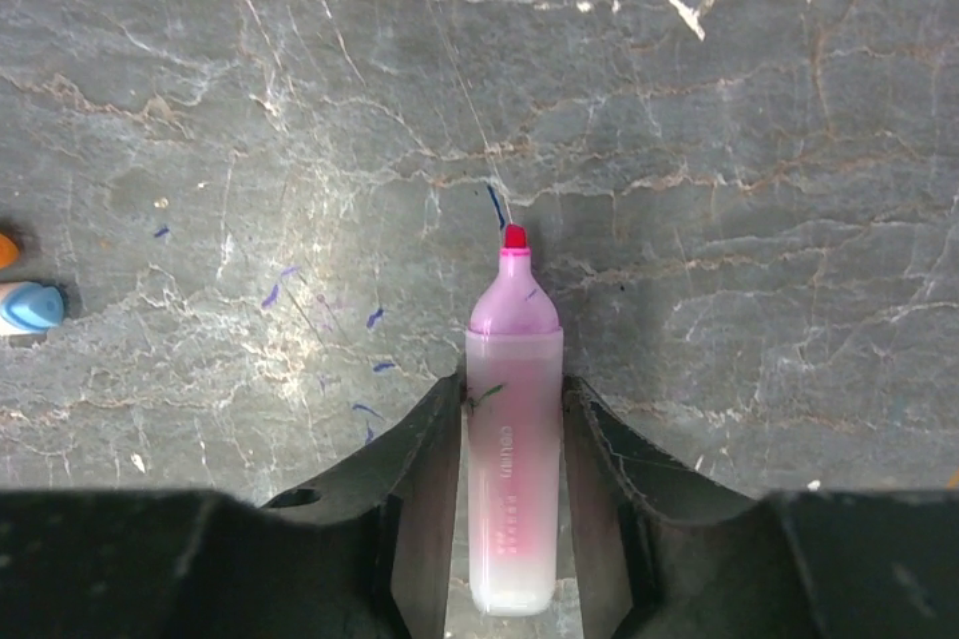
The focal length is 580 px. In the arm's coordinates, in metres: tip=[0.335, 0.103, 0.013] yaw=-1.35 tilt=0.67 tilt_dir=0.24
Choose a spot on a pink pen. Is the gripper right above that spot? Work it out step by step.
Pink pen: pixel (514, 443)
Spot straight below the gripper: (512, 387)
Offset right in the image ≈ 0.001 m
Offset up in the image ≈ -0.009 m
Image right, in the arm's axes = (cos(yaw), sin(yaw)) = (cos(-1.35), sin(-1.35)) = (0.219, -0.976)
Image up, in the arm's axes = (-sin(yaw), cos(yaw)) = (0.976, 0.219)
Move = offset right × image right + offset up × image up = 0.001 × (0.219, -0.976) + (-0.009) × (0.976, 0.219) = (-0.009, -0.003) m
New position = tip + move = (0.335, 0.103) + (-0.009, -0.003) = (0.326, 0.100) m
Length of the move = √((-0.009)² + (-0.003)²) = 0.009 m
Lined up (within 0.02 m)? 0.009 < 0.02, so yes
